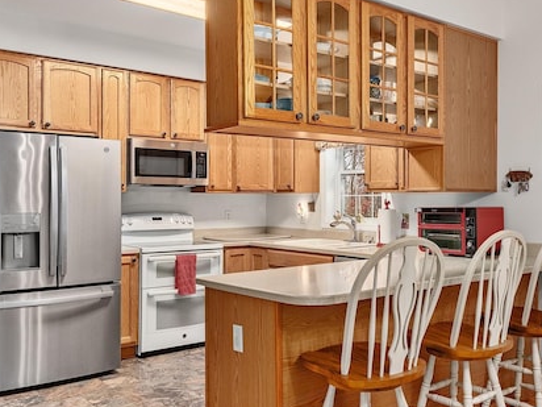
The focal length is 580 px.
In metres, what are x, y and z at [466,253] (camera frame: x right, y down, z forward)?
(1.20, 0.31, 3.47)

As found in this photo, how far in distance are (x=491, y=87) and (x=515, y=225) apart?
92cm

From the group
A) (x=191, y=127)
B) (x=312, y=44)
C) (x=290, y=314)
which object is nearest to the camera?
(x=290, y=314)

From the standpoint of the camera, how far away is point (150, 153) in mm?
4769

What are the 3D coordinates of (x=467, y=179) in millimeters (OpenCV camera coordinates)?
(1253, -151, 3605)

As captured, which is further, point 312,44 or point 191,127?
point 191,127

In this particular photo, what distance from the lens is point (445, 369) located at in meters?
3.00

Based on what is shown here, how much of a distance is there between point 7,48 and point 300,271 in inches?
108

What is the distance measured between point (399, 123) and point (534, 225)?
1153 mm

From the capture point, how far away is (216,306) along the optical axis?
2.65 metres

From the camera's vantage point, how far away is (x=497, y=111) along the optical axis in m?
3.75

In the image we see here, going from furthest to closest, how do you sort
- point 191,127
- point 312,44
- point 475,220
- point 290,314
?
point 191,127, point 475,220, point 312,44, point 290,314

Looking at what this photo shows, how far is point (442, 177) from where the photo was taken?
3.49 m

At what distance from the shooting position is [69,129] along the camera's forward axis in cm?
440

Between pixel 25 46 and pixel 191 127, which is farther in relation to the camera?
pixel 191 127

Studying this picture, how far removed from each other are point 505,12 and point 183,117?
8.76 feet

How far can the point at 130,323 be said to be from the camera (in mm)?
4544

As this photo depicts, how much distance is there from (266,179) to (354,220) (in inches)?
38.8

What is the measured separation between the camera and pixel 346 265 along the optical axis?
124 inches

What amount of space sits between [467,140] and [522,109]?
41 centimetres

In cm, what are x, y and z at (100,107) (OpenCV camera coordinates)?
(-130, -74, 454)

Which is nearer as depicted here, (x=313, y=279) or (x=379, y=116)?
(x=313, y=279)

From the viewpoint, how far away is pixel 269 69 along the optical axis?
8.74 ft
